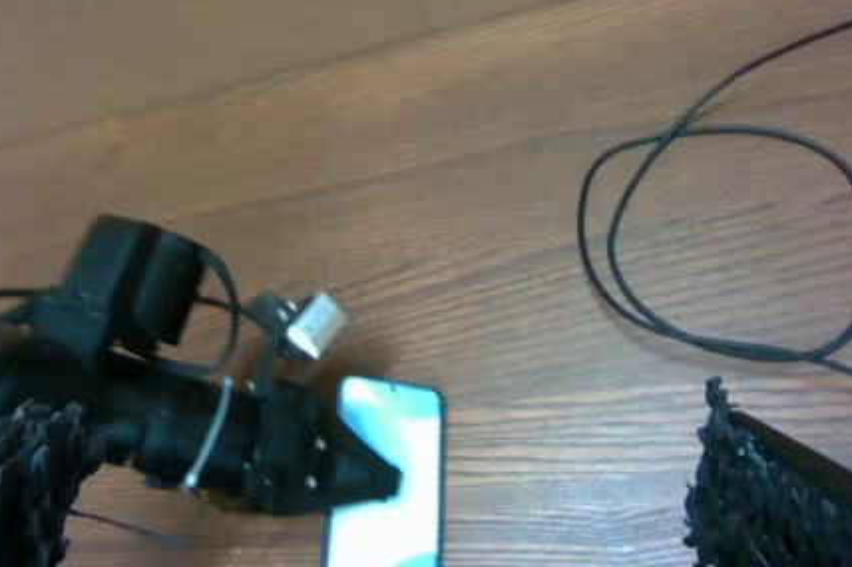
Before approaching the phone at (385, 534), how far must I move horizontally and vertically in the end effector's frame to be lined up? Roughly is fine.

left 1 cm, down 28 cm

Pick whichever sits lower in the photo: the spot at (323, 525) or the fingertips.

the spot at (323, 525)

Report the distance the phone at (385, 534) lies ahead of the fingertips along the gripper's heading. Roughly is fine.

21 cm

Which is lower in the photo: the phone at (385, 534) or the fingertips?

the phone at (385, 534)

